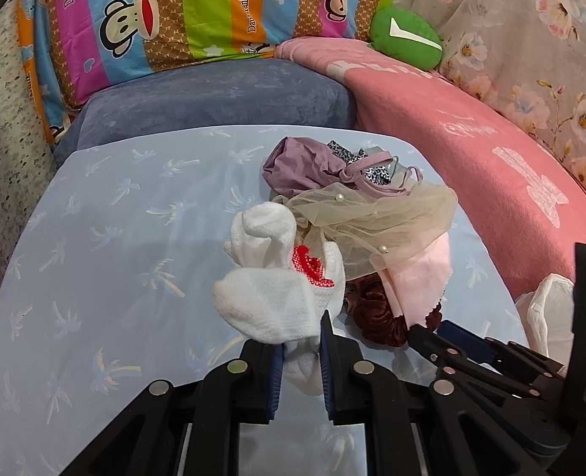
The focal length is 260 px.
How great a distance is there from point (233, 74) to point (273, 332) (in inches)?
30.10

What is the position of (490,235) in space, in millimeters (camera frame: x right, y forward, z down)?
(372, 387, -10)

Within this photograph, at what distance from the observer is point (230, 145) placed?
35.1 centimetres

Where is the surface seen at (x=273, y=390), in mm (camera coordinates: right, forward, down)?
(-6, 72, 48)

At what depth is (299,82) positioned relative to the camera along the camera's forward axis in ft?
1.99

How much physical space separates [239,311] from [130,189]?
0.922 ft

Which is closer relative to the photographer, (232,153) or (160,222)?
(160,222)

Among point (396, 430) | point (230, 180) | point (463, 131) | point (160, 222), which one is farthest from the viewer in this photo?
point (463, 131)

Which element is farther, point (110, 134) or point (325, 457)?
point (110, 134)

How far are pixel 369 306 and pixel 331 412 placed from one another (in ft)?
0.41

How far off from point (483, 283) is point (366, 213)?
198 mm

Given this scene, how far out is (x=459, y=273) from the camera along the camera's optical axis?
249 millimetres

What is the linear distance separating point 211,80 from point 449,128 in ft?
1.96

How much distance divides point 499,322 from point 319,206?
0.24 m

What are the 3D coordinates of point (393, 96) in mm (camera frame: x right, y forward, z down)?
(230, 510, -334)

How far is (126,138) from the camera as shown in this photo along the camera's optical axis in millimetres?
394

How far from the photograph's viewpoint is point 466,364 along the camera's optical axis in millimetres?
106

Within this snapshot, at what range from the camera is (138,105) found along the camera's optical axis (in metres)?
0.44

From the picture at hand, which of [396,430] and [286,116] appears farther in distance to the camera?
[286,116]

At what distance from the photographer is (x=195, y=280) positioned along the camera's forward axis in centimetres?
21.4

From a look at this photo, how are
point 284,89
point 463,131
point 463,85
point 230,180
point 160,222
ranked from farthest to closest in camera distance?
point 463,85 > point 284,89 > point 463,131 > point 230,180 > point 160,222

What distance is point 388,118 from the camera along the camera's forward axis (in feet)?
1.77

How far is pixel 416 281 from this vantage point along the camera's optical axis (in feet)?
0.56
